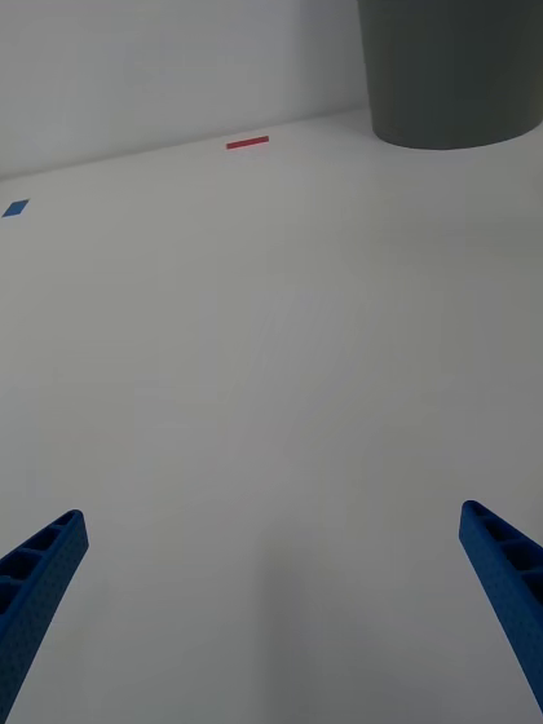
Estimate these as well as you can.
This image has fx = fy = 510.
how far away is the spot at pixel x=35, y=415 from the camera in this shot 0.271 m
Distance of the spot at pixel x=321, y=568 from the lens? 0.181 m
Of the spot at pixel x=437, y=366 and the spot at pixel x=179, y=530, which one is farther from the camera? The spot at pixel x=437, y=366
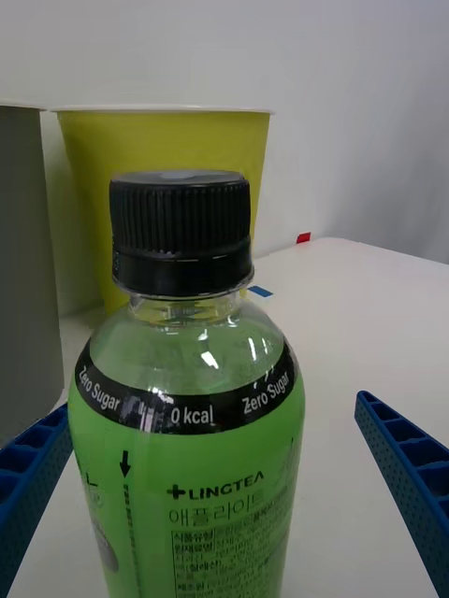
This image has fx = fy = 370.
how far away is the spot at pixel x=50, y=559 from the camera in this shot 0.202 m
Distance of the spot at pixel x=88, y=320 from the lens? 0.448 m
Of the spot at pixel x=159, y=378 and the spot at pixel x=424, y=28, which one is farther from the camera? The spot at pixel x=424, y=28
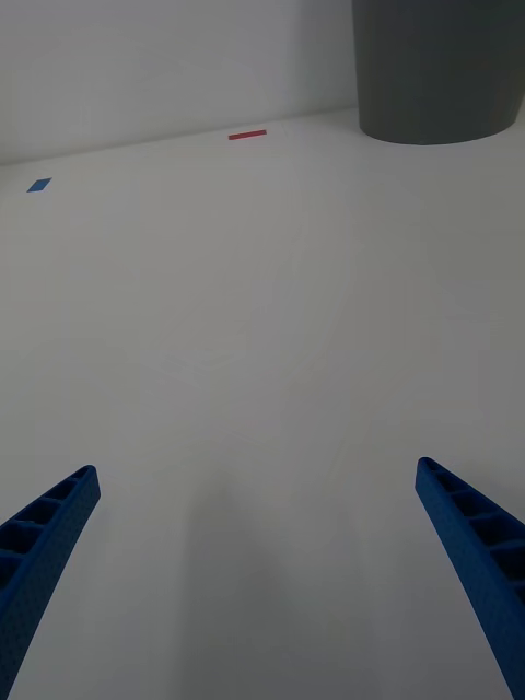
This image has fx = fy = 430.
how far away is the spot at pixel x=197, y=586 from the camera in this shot 0.149 m
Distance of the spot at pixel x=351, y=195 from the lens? 0.355 m
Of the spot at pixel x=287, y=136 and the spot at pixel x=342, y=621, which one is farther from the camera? The spot at pixel x=287, y=136
